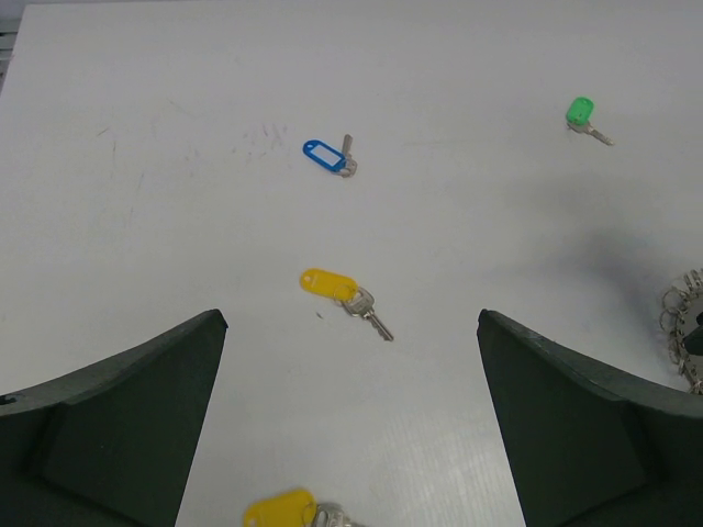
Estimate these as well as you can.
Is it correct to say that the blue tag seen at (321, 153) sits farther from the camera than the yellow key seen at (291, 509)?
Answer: Yes
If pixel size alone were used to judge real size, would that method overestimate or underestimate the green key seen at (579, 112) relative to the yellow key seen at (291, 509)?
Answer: Underestimate
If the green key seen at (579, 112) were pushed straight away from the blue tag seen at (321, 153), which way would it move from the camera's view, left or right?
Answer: Right
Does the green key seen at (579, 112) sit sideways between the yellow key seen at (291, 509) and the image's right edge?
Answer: Yes
